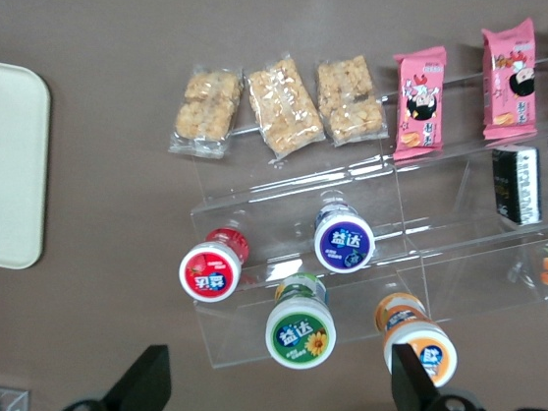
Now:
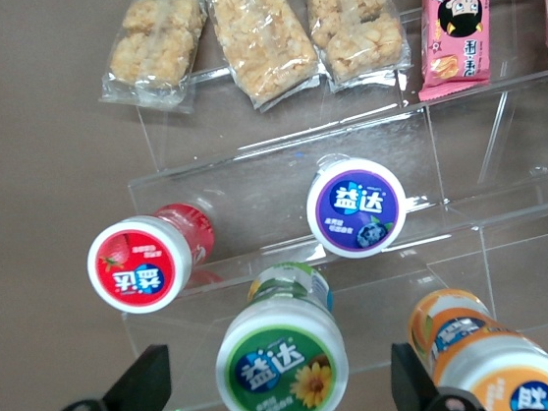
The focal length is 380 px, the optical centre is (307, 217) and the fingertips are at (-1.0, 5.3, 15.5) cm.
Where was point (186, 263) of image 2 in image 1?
[238, 272]
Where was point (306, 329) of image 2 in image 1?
[314, 314]
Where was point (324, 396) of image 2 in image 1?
[322, 350]
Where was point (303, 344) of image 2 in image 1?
[313, 322]
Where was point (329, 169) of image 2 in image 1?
[328, 220]
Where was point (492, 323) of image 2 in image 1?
[418, 315]
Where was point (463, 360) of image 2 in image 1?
[397, 334]
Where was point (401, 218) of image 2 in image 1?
[371, 251]
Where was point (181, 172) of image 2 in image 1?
[226, 205]
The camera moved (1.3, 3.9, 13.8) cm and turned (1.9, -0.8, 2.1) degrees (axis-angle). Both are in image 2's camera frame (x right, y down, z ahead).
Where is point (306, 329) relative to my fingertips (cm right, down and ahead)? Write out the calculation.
In image 1: (314, 314)
Lens distortion: small
Corrected for the turn = (314, 314) rotated by (-1.9, 0.8, -2.1) degrees = (323, 327)
Disparity in x = 323 - 306 = 17 px
Pixels from centre = 323 - 307 = 16 px
Depth = (focal length × move right - pixels from centre × move ahead) / disparity = (380 × 1.3 - 16 × 13.8) / 17 = (494 - 220.8) / 17 = 273.2 / 17 = 16.1 cm
Right of the camera = (x - centre x) × depth / focal length = (306 - 307) × 16.1 / 380 = 0.0 cm
Down from the camera = (y - centre y) × depth / focal length = (329 - 217) × 16.1 / 380 = 4.7 cm
From the fingertips = (right, down, depth) - fingertips = (0.0, 4.7, 16.1) - (-1.0, 5.3, 15.5) = (1.0, -0.6, 0.6) cm
If I closed now, would that point be between the fingertips? maybe
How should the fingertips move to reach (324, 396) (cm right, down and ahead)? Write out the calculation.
In image 1: (322, 350)
Lens distortion: small, but the point shifts too little to triangulate reliably
Depth ≈ 15.7 cm
Right of the camera = (x - centre x) × depth / focal length = (324 - 307) × 15.7 / 380 = 0.7 cm
Down from the camera = (y - centre y) × depth / focal length = (396 - 217) × 15.7 / 380 = 7.4 cm
From the fingertips = (right, down, depth) - fingertips = (0.7, 7.4, 15.7) - (-1.0, 5.3, 15.5) = (1.7, 2.1, 0.2) cm
If I closed now, would that point be between the fingertips? no
